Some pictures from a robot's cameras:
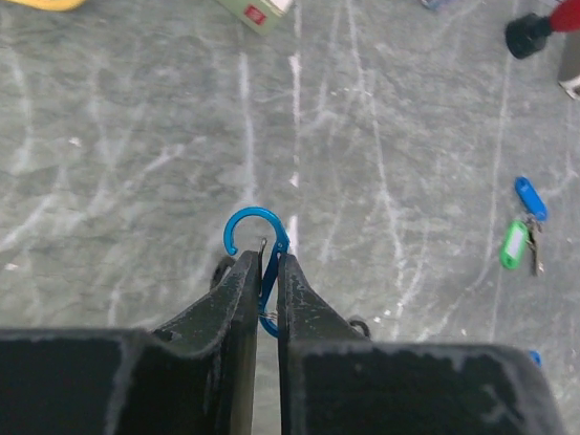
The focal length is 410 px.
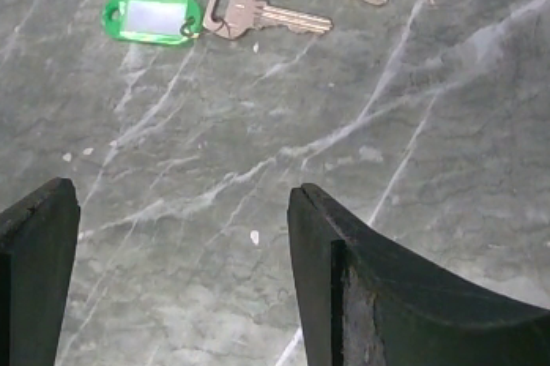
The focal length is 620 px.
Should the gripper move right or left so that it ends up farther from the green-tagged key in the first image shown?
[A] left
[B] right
A
